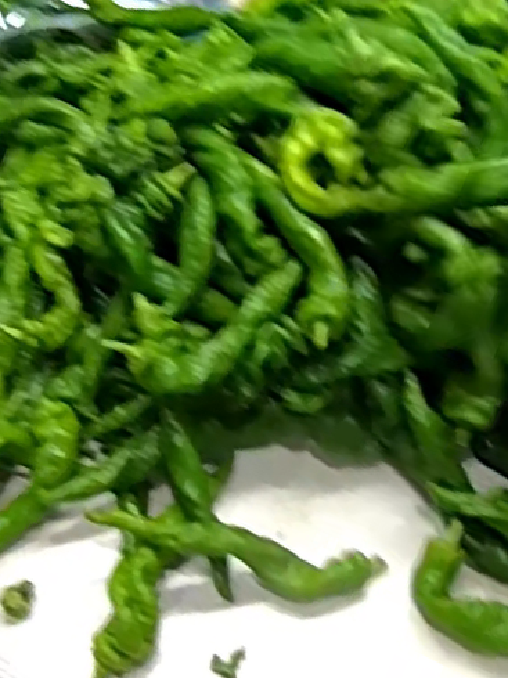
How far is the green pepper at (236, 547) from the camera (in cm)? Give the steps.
Edge pixels: (92, 519), (368, 583)
Physical size ~ 20.0 cm
Size in the image = sqrt((368 - 92)**2 + (583 - 519)**2) = 283 px
Focal length ~ 830 px
Distance = focal length * physical size / size in the image = 830 * 20.0 / 283 = 58.7 cm
